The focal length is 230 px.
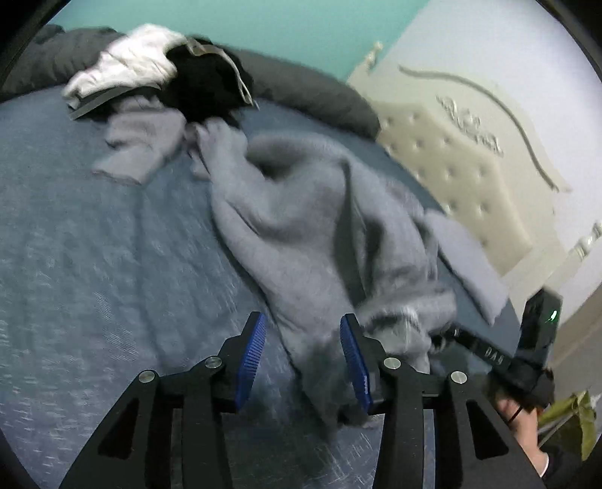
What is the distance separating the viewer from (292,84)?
0.67 metres

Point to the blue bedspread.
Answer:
(94, 271)

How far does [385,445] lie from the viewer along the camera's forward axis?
0.04 meters

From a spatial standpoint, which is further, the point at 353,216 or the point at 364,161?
the point at 364,161

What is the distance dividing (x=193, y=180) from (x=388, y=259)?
0.24m

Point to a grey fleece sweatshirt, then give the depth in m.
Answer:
(312, 226), 0.205 m

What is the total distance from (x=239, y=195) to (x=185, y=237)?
67 mm

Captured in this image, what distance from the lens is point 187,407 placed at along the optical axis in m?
0.05

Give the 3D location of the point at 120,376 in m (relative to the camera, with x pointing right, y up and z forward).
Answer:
(-0.118, -0.077, 0.101)

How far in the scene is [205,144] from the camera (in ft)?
0.86

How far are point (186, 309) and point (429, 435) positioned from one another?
0.915ft

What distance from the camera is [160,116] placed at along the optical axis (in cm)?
25.6

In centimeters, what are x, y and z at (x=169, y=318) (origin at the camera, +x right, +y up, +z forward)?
(-9.8, -4.5, 14.8)

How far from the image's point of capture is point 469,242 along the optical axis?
56.1 cm

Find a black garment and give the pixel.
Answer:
(211,90)

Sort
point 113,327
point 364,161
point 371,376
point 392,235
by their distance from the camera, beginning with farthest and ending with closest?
point 364,161
point 392,235
point 113,327
point 371,376

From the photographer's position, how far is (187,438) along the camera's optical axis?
41mm

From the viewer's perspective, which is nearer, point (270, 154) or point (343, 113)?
point (270, 154)

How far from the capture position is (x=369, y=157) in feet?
2.61

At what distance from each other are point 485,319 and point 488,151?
675 millimetres

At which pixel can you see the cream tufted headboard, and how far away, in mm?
(452,162), 755 mm
